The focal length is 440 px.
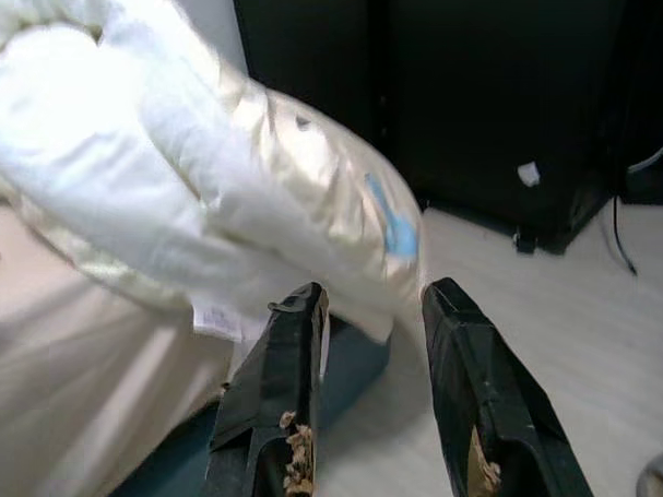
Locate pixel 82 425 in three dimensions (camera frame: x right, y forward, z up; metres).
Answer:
(-0.187, 0.332, -0.133)

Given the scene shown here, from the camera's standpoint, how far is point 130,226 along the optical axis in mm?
305

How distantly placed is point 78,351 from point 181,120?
0.592ft

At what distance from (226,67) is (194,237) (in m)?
0.120

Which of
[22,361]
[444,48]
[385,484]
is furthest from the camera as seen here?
[444,48]

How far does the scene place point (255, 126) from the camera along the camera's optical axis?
0.297 metres

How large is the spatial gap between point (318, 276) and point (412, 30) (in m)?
0.735

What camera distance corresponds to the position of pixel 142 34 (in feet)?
1.010

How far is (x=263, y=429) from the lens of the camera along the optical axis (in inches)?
2.50

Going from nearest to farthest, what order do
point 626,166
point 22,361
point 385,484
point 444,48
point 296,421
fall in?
point 296,421, point 22,361, point 385,484, point 444,48, point 626,166

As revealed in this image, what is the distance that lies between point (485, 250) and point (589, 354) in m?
0.311

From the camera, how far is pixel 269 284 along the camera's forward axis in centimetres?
34.9

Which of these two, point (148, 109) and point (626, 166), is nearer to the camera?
point (148, 109)

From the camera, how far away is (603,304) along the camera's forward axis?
0.841m

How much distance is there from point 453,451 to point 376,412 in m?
0.694

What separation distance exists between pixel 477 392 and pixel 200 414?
41.9cm

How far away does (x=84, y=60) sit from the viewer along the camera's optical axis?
12.78 inches

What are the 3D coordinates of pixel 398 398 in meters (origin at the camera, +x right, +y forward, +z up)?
(0.113, 0.748, -0.251)

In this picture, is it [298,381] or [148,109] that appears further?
[148,109]

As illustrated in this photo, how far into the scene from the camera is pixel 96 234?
310mm

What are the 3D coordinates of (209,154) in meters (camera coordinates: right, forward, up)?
(-0.080, 0.292, 0.062)

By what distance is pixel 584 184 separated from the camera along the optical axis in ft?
2.839
